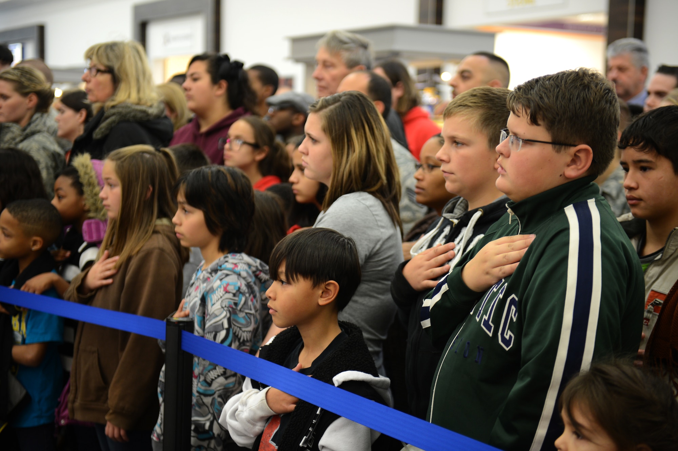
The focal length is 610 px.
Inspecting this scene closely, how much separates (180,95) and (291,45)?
299cm

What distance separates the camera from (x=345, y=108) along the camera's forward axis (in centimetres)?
244

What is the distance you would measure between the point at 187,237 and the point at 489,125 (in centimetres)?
129

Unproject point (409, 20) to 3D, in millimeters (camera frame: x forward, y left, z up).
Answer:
(10836, -1250, 3643)

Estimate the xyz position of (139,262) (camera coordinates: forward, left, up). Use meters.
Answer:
(2.68, 0.87, -0.16)

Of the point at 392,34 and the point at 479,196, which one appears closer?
the point at 479,196

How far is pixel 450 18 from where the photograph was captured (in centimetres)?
1039

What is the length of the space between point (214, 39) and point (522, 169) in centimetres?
1386

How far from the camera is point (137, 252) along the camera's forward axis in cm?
270

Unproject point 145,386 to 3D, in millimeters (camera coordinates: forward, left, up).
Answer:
(2547, 809, -674)

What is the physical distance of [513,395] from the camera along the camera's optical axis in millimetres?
1322

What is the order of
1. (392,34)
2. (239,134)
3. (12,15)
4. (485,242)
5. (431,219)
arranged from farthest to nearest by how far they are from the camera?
(12,15), (392,34), (239,134), (431,219), (485,242)

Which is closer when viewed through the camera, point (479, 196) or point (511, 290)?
point (511, 290)

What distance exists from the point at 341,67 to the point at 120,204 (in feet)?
7.99

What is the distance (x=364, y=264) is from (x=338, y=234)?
0.40m

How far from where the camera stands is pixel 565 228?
1.35m

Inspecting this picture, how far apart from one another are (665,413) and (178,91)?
17.2ft

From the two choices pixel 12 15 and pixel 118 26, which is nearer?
pixel 118 26

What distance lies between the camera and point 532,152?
1442mm

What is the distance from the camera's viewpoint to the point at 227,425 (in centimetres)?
199

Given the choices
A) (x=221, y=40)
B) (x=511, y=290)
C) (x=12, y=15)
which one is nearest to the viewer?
(x=511, y=290)

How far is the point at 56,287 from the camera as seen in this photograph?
3090 mm

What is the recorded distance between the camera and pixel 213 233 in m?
2.55
